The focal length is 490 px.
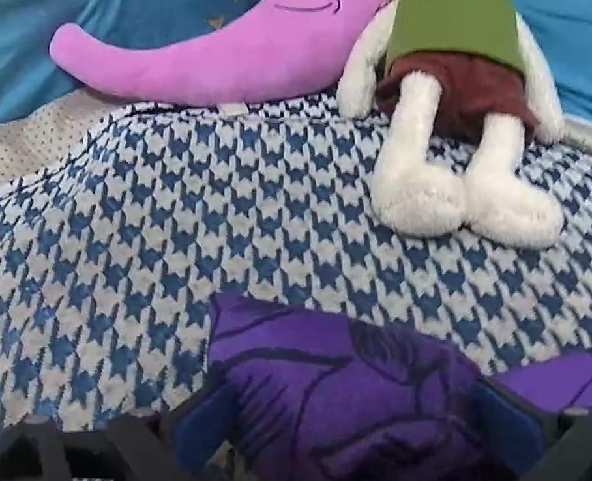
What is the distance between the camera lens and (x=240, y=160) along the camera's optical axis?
32.1 centimetres

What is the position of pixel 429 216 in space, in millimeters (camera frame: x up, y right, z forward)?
(13, 68, 243)

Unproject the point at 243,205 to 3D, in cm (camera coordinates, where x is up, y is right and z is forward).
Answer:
(2.1, -3.1, 28.8)

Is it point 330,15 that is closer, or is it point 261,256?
point 261,256

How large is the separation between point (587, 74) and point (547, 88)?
0.223 ft

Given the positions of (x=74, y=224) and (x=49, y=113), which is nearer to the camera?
(x=74, y=224)

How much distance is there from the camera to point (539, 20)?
36.2cm

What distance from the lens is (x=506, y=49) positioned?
0.307 meters

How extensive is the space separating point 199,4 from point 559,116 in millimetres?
344

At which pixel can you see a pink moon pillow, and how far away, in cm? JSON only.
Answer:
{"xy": [244, 21], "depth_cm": 37.3}

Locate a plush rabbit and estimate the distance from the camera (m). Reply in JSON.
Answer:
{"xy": [453, 40], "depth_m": 0.303}

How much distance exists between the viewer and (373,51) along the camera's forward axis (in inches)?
14.01

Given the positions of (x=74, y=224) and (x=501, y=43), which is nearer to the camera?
(x=74, y=224)

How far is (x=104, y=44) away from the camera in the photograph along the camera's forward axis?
14.32 inches

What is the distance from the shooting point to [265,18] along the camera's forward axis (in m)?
0.368

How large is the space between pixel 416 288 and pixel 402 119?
10.3 centimetres

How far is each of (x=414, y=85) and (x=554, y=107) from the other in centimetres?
12.2

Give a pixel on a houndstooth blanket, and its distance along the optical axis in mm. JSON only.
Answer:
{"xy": [101, 229], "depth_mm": 267}

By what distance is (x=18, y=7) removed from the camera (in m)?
0.314

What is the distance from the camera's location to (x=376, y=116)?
36.9cm
